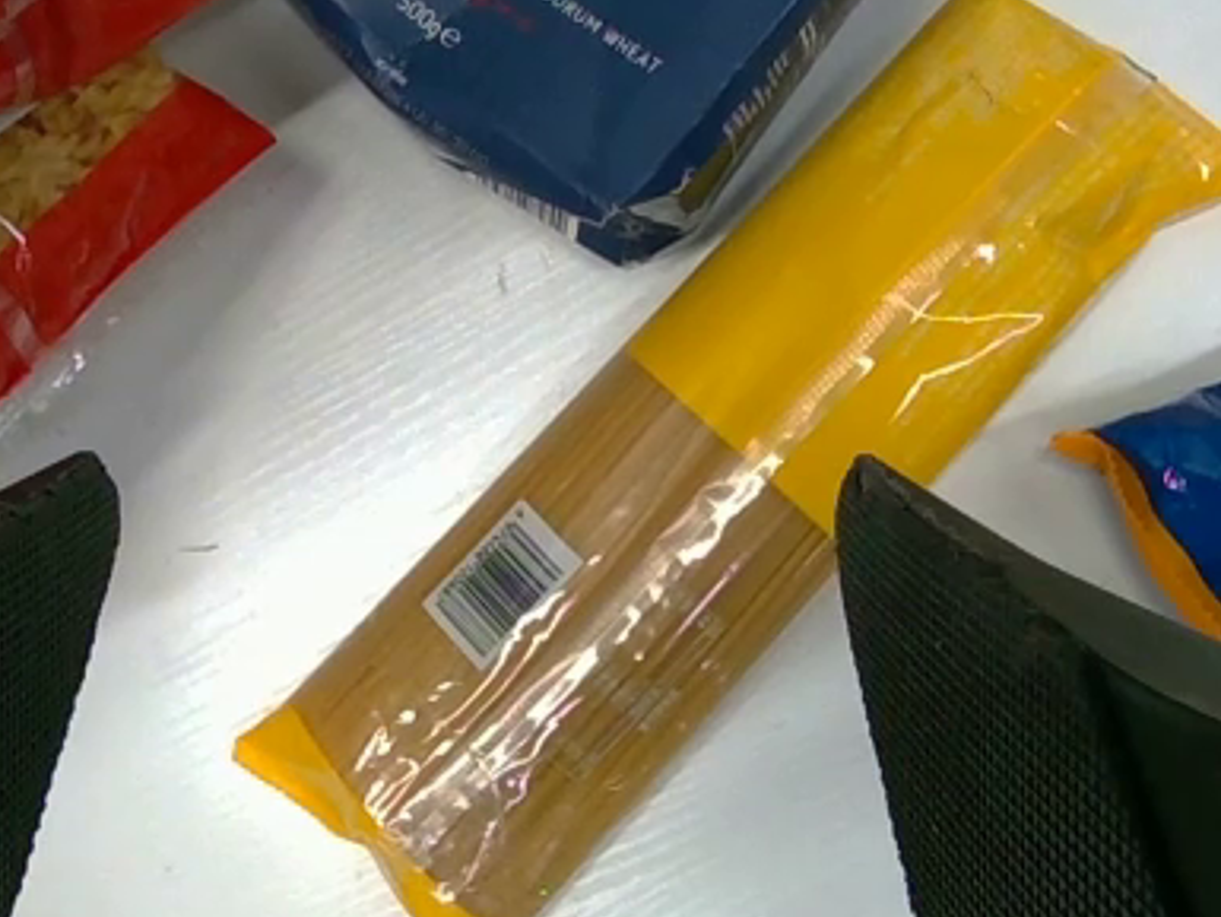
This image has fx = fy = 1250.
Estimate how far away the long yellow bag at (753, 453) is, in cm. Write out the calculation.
Physical span ≈ 27.7 cm
Edge pixels: (375, 856), (1125, 59)
Apparent span = √((1125 - 375)² + (856 - 59)²) = 1094 px
Depth = focal length · physical span / apparent span = 1250 · 27.7 / 1094 = 31.6 cm
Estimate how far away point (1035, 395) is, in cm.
32.7
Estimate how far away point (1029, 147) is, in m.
0.310
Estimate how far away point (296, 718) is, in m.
0.335
